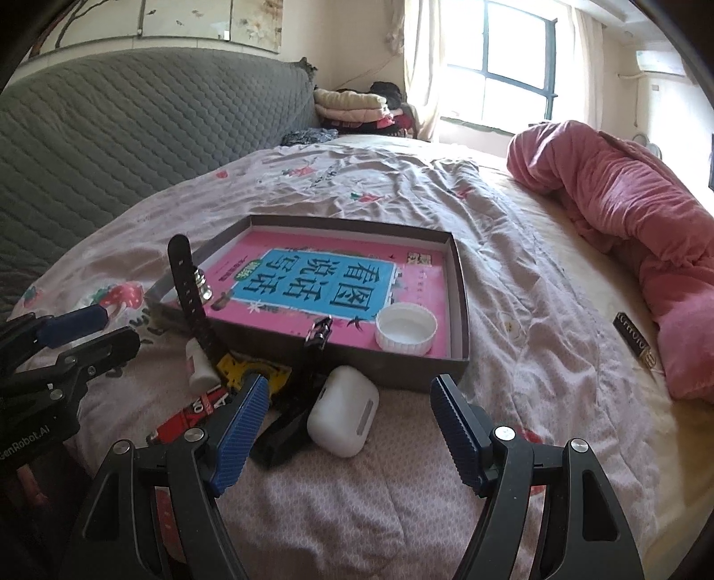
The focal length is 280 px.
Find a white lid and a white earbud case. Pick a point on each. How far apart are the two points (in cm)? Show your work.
White lid: pixel (406, 333), depth ≈ 21.7 cm
White earbud case: pixel (343, 411), depth ≈ 16.0 cm
Offset across the image ≈ 6.4 cm
Depth offset = 21.7 - 16.0 = 5.7 cm
Distance = sqrt(offset across the image^2 + depth offset^2) = sqrt(6.4^2 + 5.7^2) = 8.6 cm
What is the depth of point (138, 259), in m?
0.332
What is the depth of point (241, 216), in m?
0.452
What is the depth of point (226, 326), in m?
0.197
